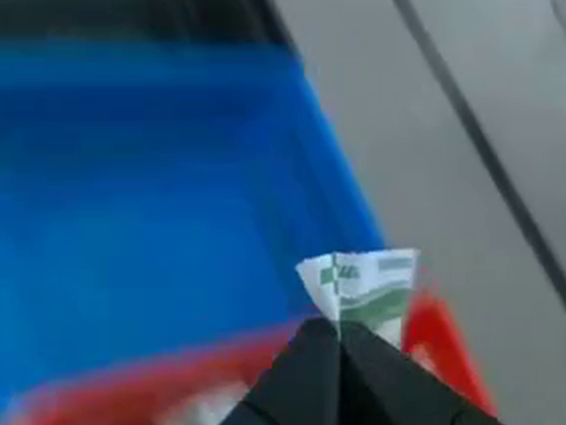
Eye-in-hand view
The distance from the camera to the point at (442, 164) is 6 ft.
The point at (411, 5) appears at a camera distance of 7 ft.
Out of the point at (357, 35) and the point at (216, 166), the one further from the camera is the point at (357, 35).
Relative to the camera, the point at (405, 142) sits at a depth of 6 ft.
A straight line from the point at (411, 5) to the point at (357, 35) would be 1 ft long.
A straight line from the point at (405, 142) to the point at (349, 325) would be 6 ft long.
